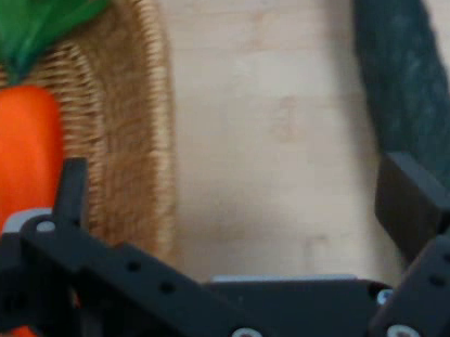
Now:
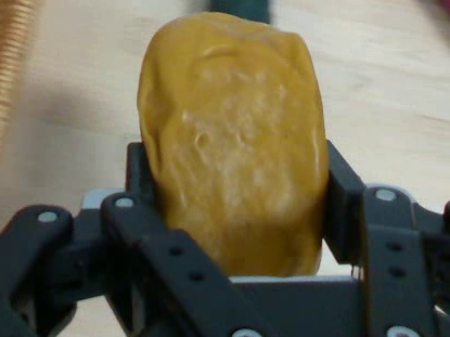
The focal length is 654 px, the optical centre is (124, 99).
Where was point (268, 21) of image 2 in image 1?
[444, 75]
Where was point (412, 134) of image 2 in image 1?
out of view
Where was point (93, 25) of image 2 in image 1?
[232, 119]
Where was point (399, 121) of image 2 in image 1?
out of view
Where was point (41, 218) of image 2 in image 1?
on the gripper
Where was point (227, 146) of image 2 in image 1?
out of view
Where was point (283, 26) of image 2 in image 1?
out of view
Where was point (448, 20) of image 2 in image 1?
out of view
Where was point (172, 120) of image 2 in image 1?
out of view
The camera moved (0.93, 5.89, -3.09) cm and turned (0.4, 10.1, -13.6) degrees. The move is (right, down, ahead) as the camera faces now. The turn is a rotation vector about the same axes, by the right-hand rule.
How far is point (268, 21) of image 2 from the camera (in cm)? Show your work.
Same point in image 1: (444, 75)
Lens distortion: small
Corrected for the turn = (444, 75) rotated by (-0.4, -10.1, 13.6) degrees = (309, 139)
Disparity in y = 139 − 21 = 118 px
Pixels from centre = 139 − 99 = 40 px
Depth = (focal length × move down − pixels from centre × move ahead) / disparity = (654 × 5.89 − 40 × (-3.09)) / 118 = (3852.06 − (-123.6)) / 118 = 3975.66 / 118 = 33.7 cm
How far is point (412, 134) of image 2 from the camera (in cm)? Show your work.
Same point in image 1: out of view, so can't triangulate
Depth by eye ≈ 35.1 cm
